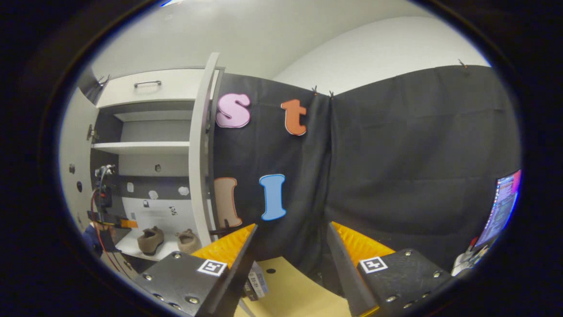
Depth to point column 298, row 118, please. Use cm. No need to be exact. Close to 89 cm.
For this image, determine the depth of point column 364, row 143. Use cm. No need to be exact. The depth is 77 cm.
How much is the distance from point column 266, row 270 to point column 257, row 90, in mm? Roughly 1105 mm.
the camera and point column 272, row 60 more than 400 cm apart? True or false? False
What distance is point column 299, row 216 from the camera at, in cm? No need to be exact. 85 cm or so.
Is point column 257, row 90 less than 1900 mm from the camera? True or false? True
